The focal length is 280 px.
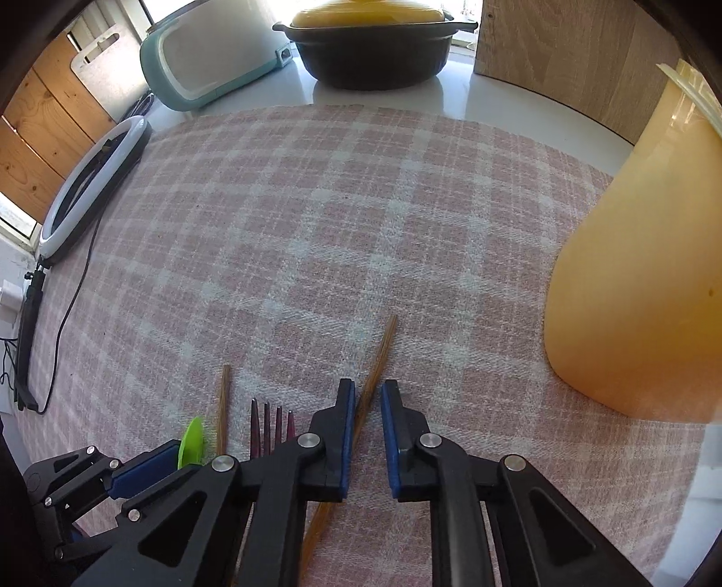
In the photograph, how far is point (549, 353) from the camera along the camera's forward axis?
117 millimetres

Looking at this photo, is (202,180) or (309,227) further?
(202,180)

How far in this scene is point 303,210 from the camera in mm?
159

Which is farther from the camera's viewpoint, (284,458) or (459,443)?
(459,443)

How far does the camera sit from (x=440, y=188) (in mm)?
155

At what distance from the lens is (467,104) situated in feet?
0.610

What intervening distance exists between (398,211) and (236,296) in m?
0.105

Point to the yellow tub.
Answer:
[641, 289]

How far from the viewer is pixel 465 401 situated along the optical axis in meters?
0.122

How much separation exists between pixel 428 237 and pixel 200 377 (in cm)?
15.1

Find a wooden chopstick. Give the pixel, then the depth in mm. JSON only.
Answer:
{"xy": [377, 357], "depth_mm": 131}

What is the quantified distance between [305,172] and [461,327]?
5.52 inches

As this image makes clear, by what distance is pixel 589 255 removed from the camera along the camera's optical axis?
0.288 feet

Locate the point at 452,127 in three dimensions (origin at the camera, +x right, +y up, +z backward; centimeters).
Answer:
(7.0, 14.6, -17.3)

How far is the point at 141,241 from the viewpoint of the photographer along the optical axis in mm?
172

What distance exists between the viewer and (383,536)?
10.5cm

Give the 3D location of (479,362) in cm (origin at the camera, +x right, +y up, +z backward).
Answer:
(5.7, -2.4, -12.6)

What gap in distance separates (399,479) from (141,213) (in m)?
0.281

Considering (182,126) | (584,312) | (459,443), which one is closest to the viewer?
(584,312)
